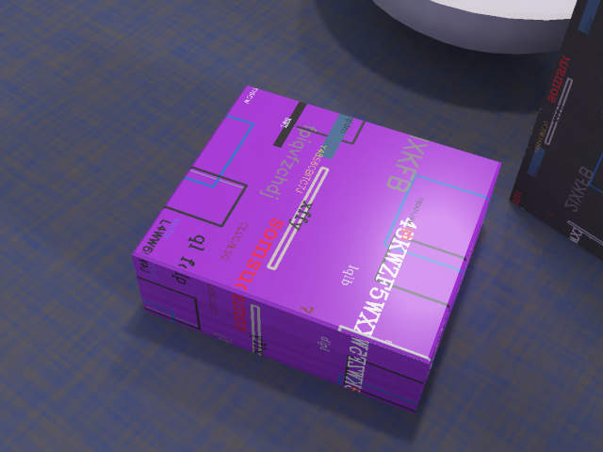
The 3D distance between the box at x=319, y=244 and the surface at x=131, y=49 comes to 13.9 centimeters.
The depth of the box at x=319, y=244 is 22.8 centimeters.
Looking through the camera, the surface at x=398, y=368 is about 21.4 centimeters away.
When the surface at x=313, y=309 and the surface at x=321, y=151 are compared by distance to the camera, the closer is the surface at x=313, y=309.
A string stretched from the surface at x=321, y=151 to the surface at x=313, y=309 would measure 5.6 centimeters.
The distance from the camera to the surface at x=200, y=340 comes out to 24.3 centimeters.
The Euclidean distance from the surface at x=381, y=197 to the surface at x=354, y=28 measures 11.8 centimeters.
